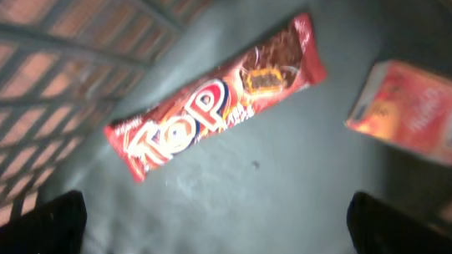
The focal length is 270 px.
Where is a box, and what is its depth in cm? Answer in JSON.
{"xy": [417, 110], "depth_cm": 17.9}
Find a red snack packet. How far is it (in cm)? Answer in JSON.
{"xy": [279, 68], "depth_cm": 20.1}
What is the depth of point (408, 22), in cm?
19.8
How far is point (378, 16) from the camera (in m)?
0.200
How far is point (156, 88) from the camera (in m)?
0.224
